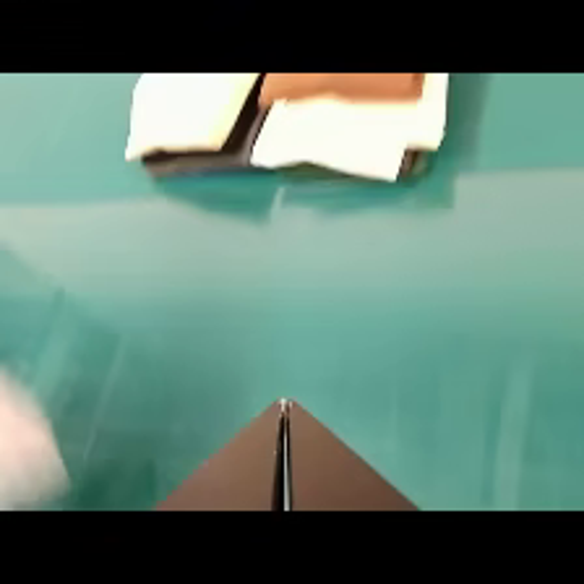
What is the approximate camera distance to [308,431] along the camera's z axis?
0.142 m

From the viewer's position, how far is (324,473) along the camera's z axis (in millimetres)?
118
